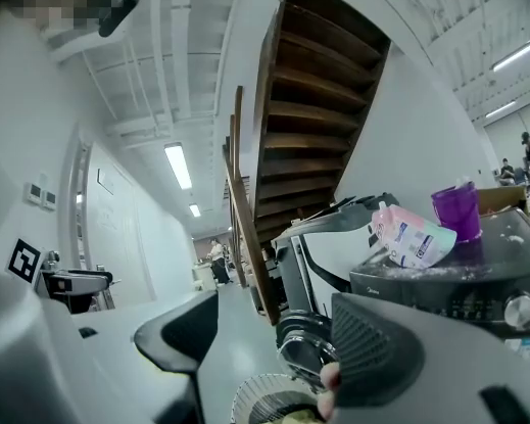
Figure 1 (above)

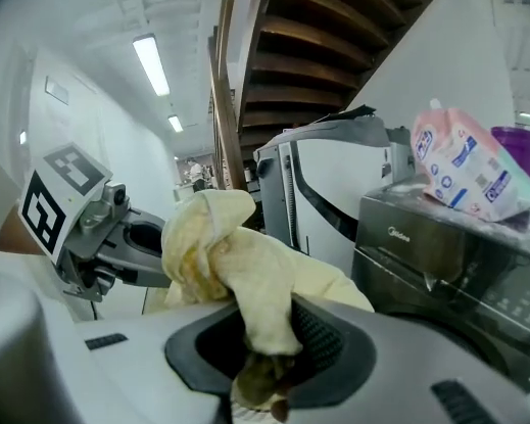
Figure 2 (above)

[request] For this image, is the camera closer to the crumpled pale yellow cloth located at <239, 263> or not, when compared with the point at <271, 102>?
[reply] Yes.
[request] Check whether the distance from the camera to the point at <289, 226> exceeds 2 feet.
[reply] Yes.
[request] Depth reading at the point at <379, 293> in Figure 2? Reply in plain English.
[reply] I'd say 0.9 feet.
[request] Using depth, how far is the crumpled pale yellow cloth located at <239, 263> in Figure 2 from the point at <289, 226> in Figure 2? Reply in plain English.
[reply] Approximately 2.2 feet.
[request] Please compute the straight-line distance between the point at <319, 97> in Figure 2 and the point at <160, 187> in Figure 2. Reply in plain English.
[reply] roughly 10.5 feet
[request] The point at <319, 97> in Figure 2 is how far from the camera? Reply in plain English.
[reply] The camera is 4.3 feet from the point at <319, 97> in Figure 2.
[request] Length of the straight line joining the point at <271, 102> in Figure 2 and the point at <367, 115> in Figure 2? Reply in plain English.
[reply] The distance is about 3.2 feet.
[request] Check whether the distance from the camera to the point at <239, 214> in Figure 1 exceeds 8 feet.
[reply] No.
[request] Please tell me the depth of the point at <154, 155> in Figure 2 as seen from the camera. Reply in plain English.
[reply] 9.3 feet from the camera.
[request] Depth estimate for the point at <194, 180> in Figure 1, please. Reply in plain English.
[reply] It's about 9.9 feet away.
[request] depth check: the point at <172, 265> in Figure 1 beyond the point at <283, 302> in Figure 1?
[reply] Yes.
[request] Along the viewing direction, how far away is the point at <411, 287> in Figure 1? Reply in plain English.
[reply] About 0.8 feet.
